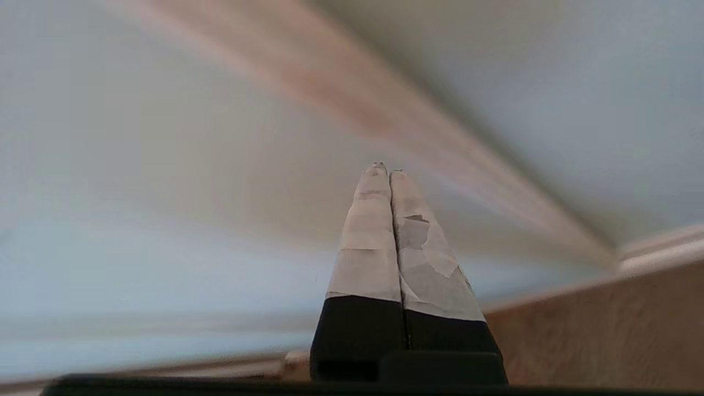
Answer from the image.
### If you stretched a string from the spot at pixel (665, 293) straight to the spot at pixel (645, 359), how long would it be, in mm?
I'd say 134mm.

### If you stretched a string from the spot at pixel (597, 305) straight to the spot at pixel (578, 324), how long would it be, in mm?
I'd say 58mm.

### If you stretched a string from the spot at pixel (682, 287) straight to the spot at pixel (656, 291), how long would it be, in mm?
I'd say 41mm.

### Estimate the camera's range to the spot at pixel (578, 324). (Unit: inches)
It's about 30in away.

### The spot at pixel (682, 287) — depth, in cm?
It's about 68cm away.

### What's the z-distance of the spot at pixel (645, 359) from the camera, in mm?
Approximately 690mm.

